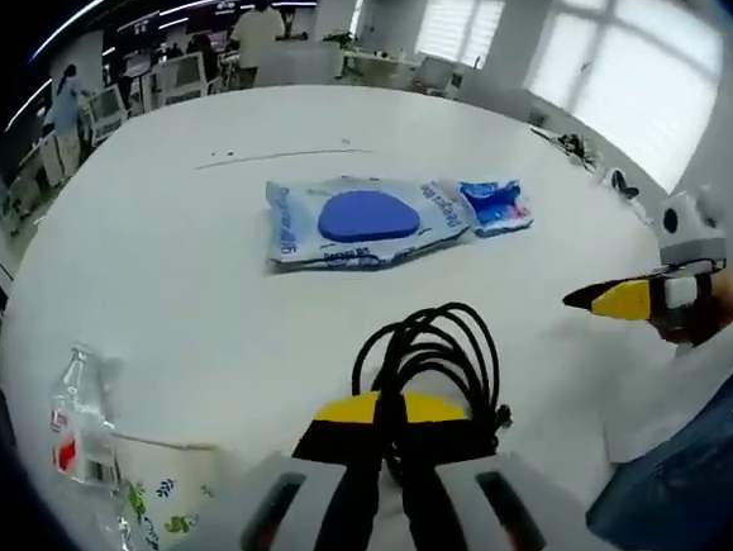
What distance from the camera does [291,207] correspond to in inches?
10.27

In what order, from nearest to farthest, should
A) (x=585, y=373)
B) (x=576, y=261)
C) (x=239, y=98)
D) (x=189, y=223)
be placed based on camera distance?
(x=585, y=373) → (x=189, y=223) → (x=576, y=261) → (x=239, y=98)

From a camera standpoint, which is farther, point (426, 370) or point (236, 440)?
point (426, 370)

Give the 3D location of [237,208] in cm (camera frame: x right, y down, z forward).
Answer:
(-15.0, -7.6, 27.5)

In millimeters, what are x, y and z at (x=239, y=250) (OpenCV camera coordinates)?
(-122, -24, 236)

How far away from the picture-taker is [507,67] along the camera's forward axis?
183.4 centimetres

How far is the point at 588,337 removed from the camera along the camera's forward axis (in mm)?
222

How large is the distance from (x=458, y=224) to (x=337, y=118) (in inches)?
15.72

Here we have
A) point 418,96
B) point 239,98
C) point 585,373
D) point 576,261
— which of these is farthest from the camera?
point 418,96

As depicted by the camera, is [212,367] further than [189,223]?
No

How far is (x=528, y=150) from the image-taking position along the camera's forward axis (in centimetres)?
66.0

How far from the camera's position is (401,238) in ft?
0.878

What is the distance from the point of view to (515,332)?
0.218m

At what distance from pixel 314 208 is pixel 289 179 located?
0.298 ft

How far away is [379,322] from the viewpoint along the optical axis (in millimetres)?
210

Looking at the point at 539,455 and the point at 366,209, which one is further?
the point at 366,209

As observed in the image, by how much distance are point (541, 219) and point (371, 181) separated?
0.944 feet

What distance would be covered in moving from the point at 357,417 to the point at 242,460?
10.9 centimetres

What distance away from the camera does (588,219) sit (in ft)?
1.397

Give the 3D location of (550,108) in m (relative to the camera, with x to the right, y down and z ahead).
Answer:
(1.584, -1.502, 1.593)

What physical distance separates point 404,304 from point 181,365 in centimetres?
19.0

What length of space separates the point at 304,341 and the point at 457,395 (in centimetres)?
11.9

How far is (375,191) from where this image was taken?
30.2 cm
